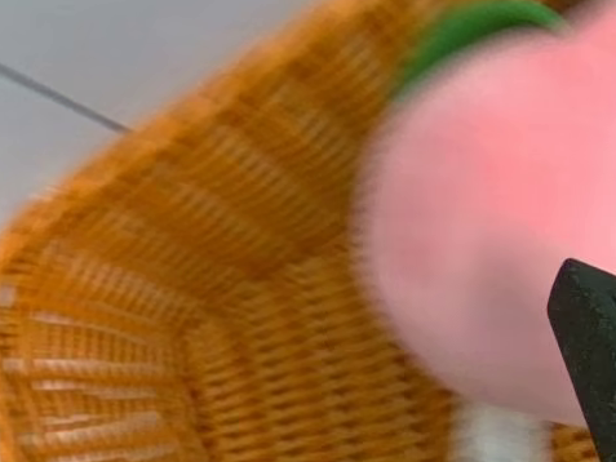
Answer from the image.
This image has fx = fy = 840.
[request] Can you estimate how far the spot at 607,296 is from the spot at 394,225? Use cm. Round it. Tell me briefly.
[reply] The spot at 394,225 and the spot at 607,296 are 10 centimeters apart.
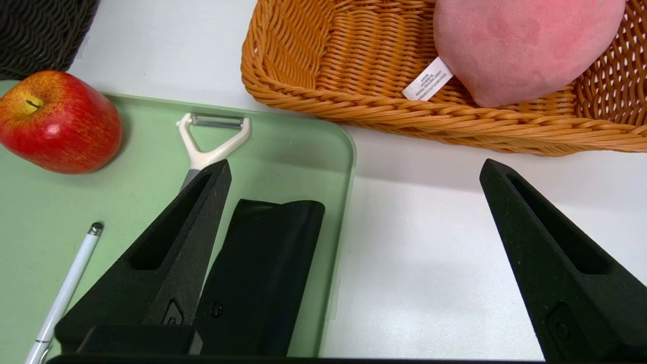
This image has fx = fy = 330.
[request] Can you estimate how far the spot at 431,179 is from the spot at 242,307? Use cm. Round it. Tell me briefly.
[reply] The spot at 242,307 and the spot at 431,179 are 19 centimeters apart.
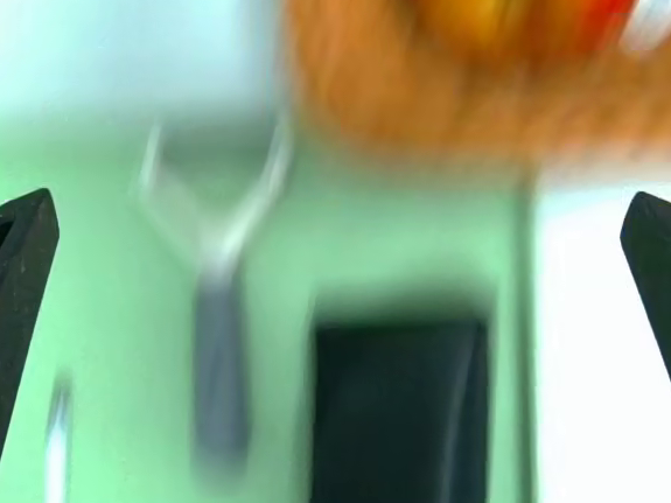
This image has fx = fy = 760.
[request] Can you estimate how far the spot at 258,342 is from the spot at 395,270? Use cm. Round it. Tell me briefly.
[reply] The spot at 395,270 and the spot at 258,342 are 7 centimeters apart.
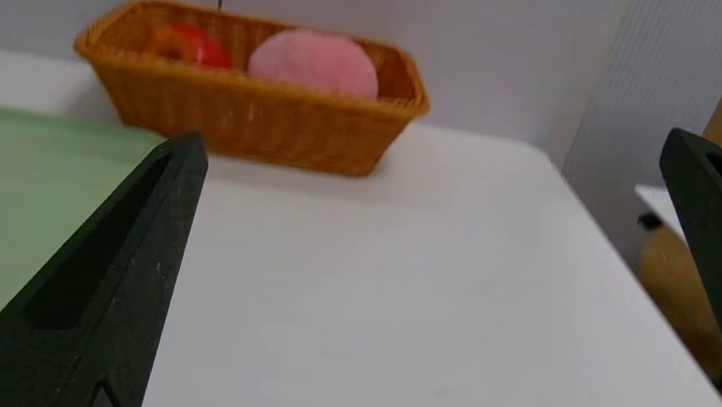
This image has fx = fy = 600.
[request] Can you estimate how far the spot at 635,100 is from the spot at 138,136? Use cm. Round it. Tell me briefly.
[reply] The spot at 138,136 and the spot at 635,100 are 158 centimeters apart.
